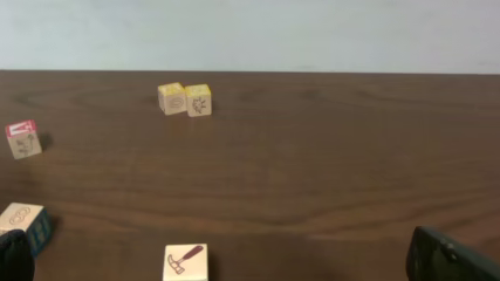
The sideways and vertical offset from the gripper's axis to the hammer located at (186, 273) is 1.7 centimeters left and 12.4 centimeters down.
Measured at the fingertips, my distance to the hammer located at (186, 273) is 16.9 centimeters.
